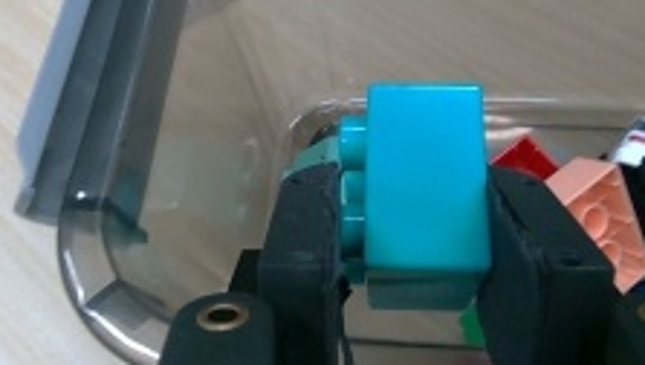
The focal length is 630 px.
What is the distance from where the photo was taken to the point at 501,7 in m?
0.247

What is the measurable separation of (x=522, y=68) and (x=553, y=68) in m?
0.014

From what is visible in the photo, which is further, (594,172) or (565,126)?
(565,126)

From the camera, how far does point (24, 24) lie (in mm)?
335

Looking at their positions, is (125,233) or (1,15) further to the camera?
(1,15)

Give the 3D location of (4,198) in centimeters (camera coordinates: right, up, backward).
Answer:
(-14.3, -0.7, -29.1)

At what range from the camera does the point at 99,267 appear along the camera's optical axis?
13.3 centimetres

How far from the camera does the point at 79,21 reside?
0.163m

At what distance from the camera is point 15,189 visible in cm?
29.2

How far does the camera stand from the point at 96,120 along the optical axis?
0.499ft

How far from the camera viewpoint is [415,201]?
9.7 centimetres

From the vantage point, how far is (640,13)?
24.1 cm

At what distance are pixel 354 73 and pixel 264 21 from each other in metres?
0.058

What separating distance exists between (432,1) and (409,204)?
171mm

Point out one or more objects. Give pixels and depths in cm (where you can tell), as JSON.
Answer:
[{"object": "teal block", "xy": [423, 186], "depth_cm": 9.8}, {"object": "clear bin", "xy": [177, 13]}]

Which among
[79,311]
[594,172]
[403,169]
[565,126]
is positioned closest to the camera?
[403,169]

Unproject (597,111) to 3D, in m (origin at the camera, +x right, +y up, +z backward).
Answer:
(0.127, 0.033, -0.282)

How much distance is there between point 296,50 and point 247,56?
0.110ft
